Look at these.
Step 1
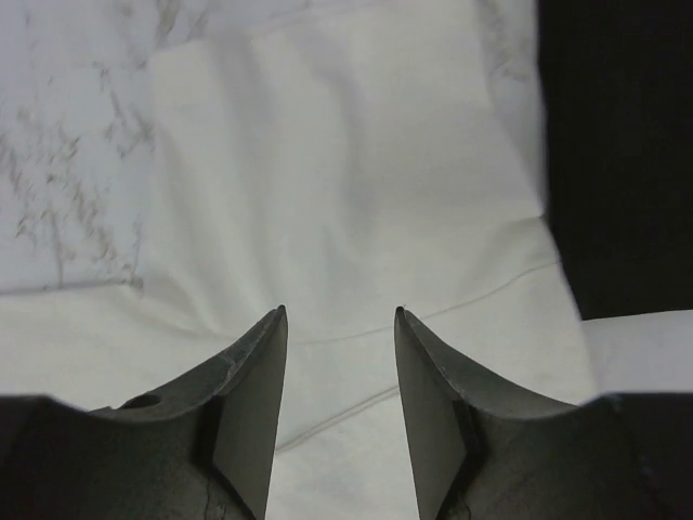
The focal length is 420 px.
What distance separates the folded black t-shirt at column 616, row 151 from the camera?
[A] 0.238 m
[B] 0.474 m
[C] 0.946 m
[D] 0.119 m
[A] 0.238 m
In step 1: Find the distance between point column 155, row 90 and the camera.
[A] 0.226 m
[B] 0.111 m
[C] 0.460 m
[A] 0.226 m
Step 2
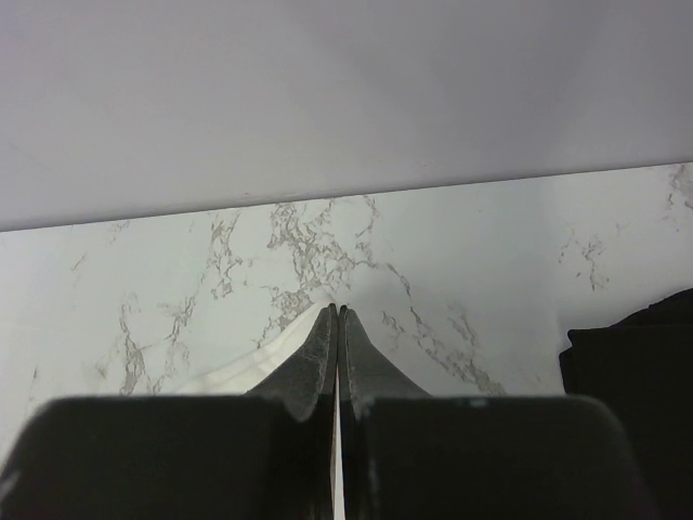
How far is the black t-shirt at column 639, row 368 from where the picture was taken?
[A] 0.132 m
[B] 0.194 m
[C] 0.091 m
[A] 0.132 m
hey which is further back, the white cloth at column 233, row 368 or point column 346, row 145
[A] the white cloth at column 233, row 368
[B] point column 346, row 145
[A] the white cloth at column 233, row 368
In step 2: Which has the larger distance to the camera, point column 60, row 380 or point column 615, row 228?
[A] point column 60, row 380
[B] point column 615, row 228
[A] point column 60, row 380
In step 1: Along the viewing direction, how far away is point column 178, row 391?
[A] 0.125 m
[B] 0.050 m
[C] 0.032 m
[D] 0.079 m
[D] 0.079 m
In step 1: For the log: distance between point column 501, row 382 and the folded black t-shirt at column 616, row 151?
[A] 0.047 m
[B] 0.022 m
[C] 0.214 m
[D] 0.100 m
[C] 0.214 m
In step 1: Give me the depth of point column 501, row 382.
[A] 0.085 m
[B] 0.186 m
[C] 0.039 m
[A] 0.085 m
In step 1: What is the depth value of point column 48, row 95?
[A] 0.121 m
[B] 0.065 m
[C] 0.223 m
[C] 0.223 m
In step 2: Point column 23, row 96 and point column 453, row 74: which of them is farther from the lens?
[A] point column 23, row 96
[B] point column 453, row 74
[A] point column 23, row 96
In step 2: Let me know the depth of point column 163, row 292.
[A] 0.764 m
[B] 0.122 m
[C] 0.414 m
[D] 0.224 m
[D] 0.224 m
